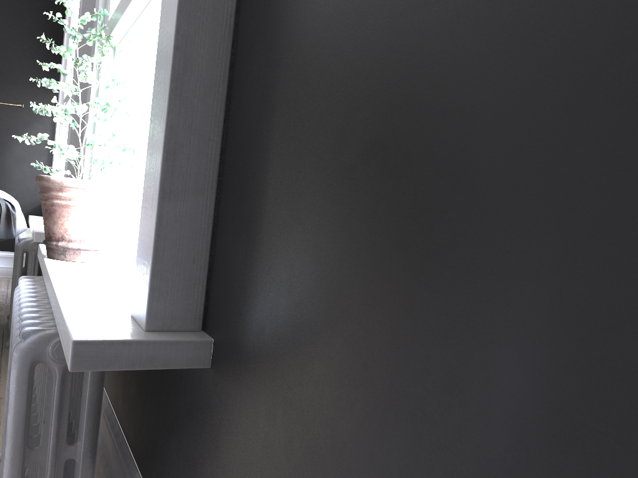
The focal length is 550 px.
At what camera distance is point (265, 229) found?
1.05 metres

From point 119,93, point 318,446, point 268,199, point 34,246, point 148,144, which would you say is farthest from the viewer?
point 34,246

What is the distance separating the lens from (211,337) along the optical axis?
4.17 feet

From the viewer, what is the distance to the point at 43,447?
5.19 feet

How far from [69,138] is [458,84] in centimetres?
357

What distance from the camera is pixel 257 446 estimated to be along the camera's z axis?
3.29ft

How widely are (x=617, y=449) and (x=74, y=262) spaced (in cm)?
223

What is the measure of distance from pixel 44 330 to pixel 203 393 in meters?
0.57

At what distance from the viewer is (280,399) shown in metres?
0.94

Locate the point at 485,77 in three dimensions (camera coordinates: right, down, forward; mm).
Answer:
(173, -180, 574)

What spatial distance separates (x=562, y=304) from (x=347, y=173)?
40 cm

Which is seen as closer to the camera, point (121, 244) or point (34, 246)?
point (121, 244)

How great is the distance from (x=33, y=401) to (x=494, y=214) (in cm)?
193

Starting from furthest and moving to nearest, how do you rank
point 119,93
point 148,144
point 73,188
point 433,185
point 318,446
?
point 119,93 → point 73,188 → point 148,144 → point 318,446 → point 433,185

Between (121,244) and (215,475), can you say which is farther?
(121,244)

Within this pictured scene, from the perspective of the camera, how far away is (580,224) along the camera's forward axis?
0.46 meters

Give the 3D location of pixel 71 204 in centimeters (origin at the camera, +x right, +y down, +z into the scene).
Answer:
(-100, -18, 223)

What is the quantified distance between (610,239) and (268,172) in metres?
0.71

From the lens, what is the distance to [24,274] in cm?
453

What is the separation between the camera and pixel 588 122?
0.47 m

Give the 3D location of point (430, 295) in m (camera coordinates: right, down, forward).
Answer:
(0.13, 0.05, 0.62)

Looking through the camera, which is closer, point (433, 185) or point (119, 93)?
point (433, 185)

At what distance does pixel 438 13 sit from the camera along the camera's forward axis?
0.65m
